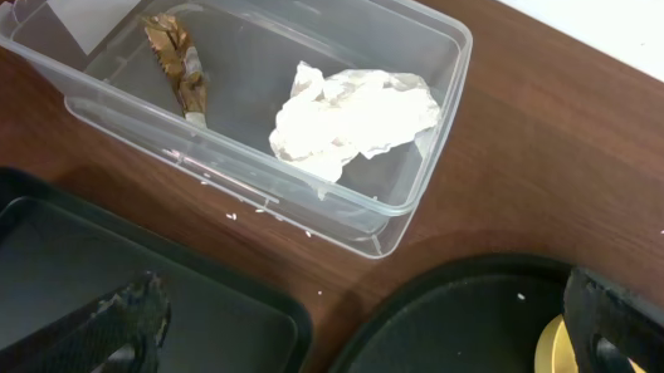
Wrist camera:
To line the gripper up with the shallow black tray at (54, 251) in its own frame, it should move 240 mm left and 135 mm down.
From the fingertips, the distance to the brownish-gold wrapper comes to 370 mm.
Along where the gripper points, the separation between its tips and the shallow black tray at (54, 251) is 171 mm.
